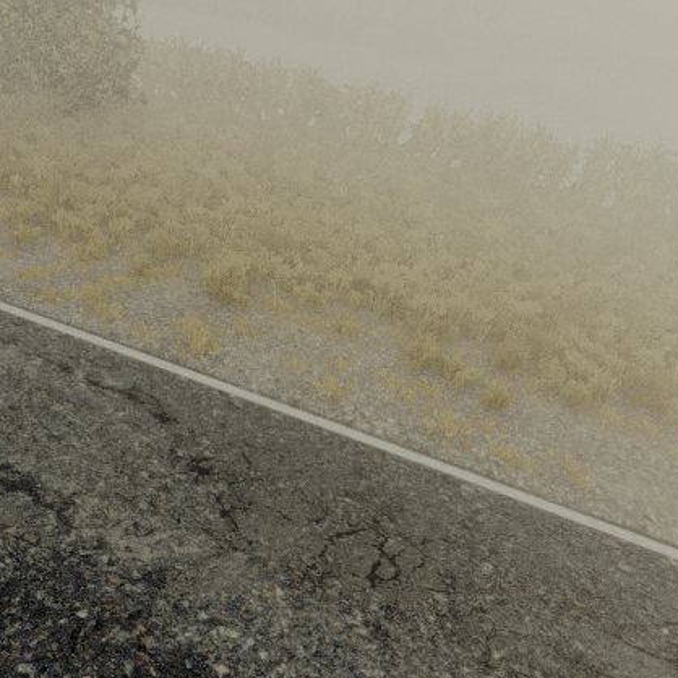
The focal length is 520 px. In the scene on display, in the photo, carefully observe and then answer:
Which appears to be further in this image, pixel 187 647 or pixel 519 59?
pixel 519 59

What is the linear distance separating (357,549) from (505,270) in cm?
833

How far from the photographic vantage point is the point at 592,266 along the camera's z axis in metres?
12.4

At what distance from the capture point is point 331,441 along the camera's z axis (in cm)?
622

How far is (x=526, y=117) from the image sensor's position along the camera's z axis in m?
29.5

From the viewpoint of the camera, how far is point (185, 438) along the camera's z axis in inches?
223

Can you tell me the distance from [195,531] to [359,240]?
768 cm

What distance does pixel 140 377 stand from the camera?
20.9ft

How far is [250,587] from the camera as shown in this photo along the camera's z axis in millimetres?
4407

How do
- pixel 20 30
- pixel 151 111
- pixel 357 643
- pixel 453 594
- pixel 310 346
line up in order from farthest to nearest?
pixel 151 111 > pixel 20 30 > pixel 310 346 > pixel 453 594 > pixel 357 643

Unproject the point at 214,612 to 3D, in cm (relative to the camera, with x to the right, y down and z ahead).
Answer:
(-105, 229, 415)

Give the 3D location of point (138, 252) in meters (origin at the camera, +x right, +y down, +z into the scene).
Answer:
(-3.76, -1.61, 9.33)

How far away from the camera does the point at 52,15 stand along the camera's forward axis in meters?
12.7

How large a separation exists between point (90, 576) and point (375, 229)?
359 inches

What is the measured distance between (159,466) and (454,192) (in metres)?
11.6

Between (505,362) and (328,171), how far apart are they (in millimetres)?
8622

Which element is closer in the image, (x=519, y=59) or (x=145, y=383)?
(x=145, y=383)

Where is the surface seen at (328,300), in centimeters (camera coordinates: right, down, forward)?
(-23, -65, 910)

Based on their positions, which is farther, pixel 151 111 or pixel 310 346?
pixel 151 111

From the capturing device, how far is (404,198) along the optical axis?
12.9 m

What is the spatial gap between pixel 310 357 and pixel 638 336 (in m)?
5.68

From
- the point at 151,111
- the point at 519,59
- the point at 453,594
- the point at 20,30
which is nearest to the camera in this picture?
the point at 453,594
